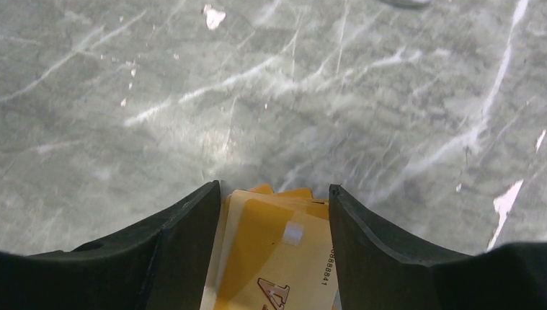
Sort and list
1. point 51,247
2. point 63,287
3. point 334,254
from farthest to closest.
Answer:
point 51,247 → point 334,254 → point 63,287

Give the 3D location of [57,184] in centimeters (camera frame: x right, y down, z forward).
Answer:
(-10.6, 1.4, 15.6)

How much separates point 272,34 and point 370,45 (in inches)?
2.00

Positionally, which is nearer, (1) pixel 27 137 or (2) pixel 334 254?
(2) pixel 334 254

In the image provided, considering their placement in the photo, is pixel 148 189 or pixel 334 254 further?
pixel 148 189

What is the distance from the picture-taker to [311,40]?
0.519 feet

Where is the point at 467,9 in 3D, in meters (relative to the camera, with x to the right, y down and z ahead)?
(0.103, -0.077, 0.159)

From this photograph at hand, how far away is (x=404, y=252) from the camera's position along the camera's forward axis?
0.07 metres

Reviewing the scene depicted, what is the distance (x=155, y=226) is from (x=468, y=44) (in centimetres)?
17.1

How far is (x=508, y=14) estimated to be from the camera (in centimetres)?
16.0

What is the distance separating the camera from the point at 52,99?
0.16 meters

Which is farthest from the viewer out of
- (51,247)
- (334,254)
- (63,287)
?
(51,247)

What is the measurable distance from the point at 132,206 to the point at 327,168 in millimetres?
98

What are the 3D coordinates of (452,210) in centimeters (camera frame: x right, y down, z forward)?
(9.2, 2.9, 15.7)

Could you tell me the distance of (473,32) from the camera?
0.16 metres

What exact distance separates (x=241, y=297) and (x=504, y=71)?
175mm

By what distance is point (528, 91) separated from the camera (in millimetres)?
159

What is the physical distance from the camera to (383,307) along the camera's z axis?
0.215ft

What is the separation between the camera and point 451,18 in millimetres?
159

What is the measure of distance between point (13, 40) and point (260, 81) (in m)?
0.12

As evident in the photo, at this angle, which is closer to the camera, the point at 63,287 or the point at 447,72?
the point at 63,287

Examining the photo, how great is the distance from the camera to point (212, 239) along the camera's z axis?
13.8 centimetres
